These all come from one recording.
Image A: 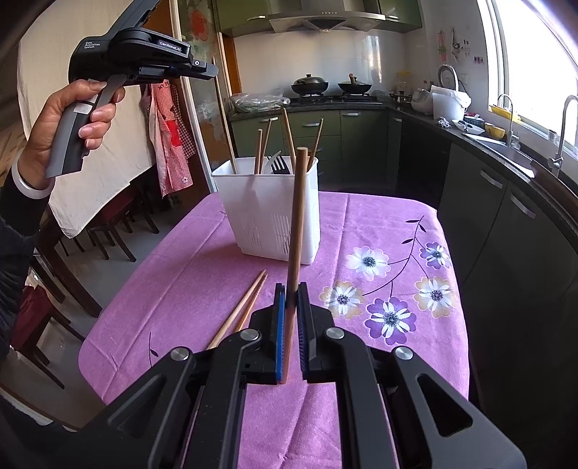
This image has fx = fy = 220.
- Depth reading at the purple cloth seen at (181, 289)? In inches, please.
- Roughly 13.5in.
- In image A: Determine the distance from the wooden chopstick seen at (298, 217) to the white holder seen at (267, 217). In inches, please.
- Roughly 7.9in.
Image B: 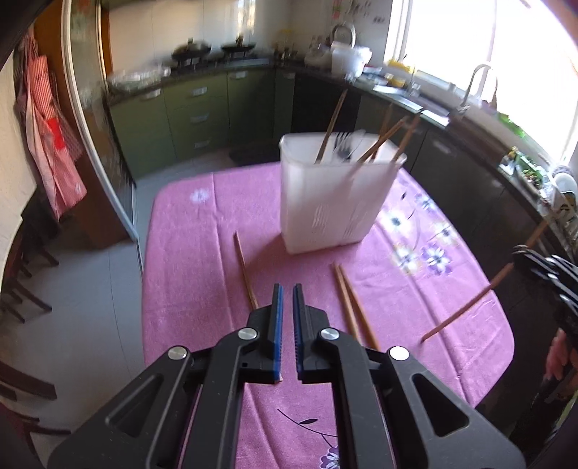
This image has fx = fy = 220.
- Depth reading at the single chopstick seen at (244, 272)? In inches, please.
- Roughly 11.9in.
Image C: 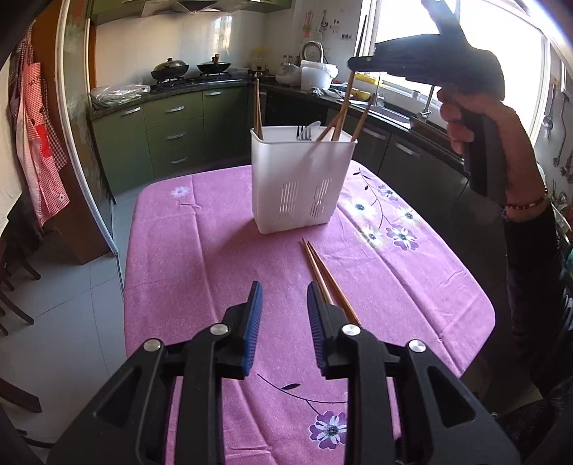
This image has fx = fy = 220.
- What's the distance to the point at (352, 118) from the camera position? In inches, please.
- Roughly 37.8in.
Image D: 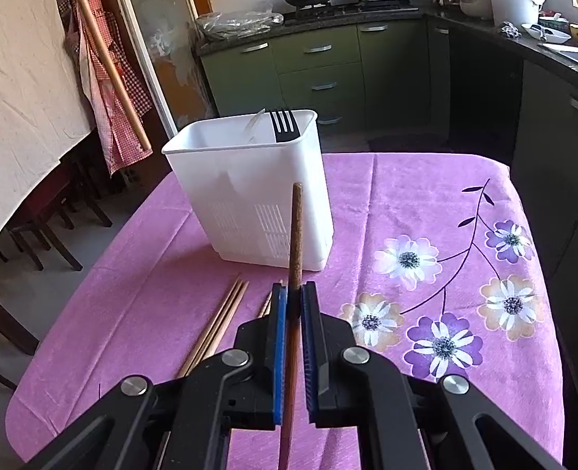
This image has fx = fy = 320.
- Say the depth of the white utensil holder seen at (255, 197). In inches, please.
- Roughly 11.3in.
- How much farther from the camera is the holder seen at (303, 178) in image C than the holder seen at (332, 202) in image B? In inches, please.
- 1.7in.
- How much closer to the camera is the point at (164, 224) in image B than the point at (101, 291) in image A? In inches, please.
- 38.4in.
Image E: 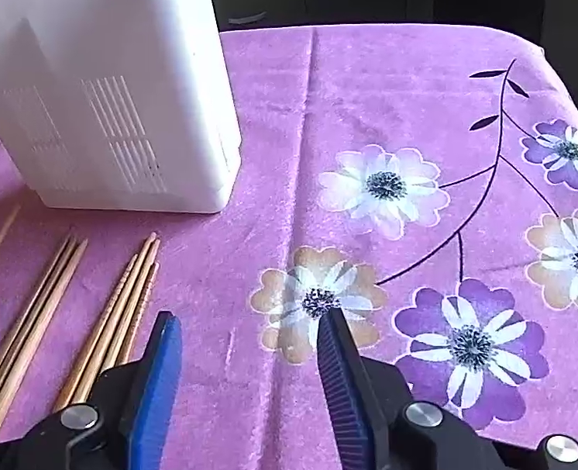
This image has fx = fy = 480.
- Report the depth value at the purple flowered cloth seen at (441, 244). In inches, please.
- Roughly 9.3in.
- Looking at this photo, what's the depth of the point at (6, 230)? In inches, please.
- Roughly 11.0in.
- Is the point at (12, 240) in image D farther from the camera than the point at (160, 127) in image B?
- Yes.
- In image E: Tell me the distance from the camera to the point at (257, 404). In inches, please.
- Roughly 7.5in.
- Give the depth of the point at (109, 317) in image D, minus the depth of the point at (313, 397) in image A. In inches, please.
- 6.3in.
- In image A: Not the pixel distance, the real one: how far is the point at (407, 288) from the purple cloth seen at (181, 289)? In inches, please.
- Roughly 14.3in.
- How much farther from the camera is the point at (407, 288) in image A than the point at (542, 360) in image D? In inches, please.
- 3.3in.
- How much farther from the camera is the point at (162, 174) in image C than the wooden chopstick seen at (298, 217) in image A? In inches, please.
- 57.9in.
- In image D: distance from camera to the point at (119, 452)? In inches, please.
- Roughly 1.9in.
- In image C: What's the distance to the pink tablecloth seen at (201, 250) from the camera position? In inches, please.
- Roughly 12.6in.
